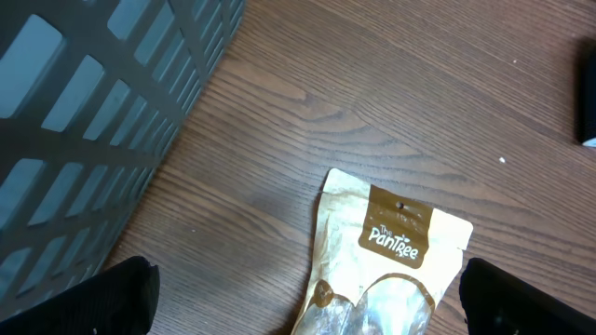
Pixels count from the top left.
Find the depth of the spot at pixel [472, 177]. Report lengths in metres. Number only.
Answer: 0.314
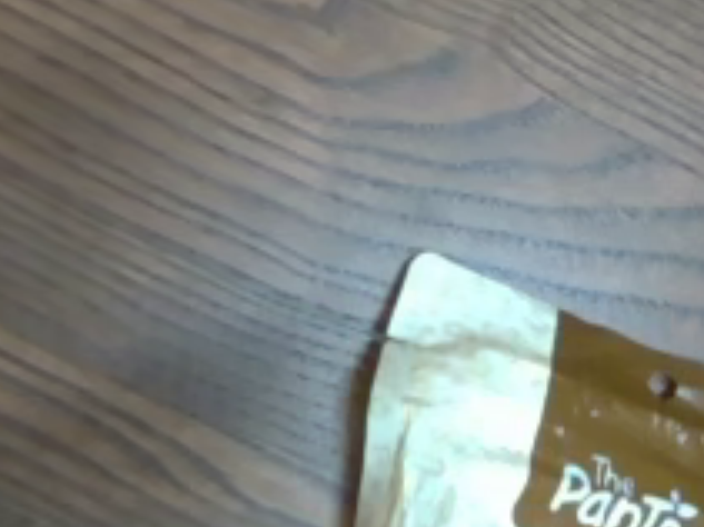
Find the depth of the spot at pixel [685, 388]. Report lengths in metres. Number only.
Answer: 0.300
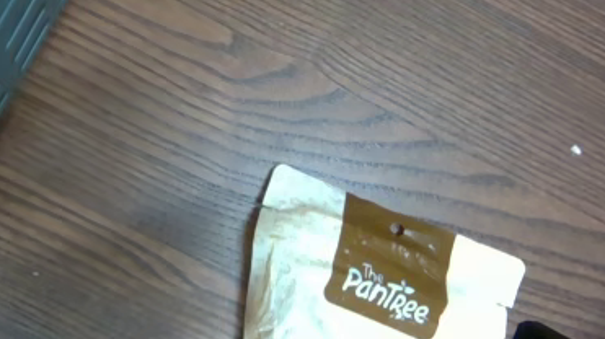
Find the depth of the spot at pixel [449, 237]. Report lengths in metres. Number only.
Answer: 0.318
